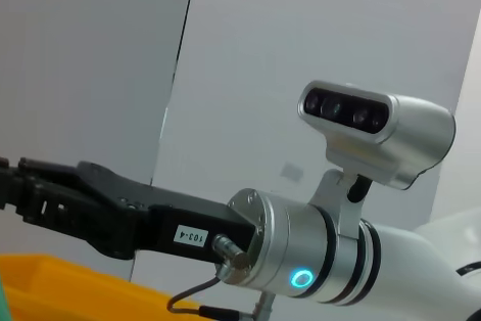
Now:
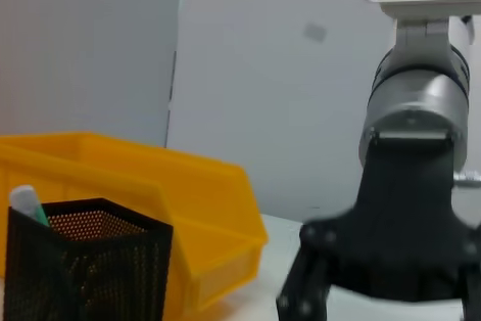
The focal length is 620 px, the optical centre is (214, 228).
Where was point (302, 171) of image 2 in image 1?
[272, 312]
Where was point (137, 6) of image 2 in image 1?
[117, 134]
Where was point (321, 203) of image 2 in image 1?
out of view
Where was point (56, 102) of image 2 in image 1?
[18, 222]
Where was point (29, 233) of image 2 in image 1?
out of view
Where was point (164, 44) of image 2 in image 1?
[141, 172]
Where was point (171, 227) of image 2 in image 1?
out of view
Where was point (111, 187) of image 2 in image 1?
out of view
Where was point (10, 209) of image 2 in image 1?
out of view
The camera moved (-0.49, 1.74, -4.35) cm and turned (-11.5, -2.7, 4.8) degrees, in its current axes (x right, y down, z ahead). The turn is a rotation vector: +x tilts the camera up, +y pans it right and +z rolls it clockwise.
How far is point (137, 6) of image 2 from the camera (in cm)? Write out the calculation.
In image 1: (117, 134)
Lens distortion: small
With the camera's turn undone = (117, 134) rotated by (11.5, 2.7, -4.8) degrees = (129, 10)
Shift in x = 129 - 137 = -8 px, too small to triangulate
Estimated depth: about 79.8 cm
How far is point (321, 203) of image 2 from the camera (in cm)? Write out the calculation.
In image 1: out of view, so can't triangulate
Estimated depth: about 94.7 cm
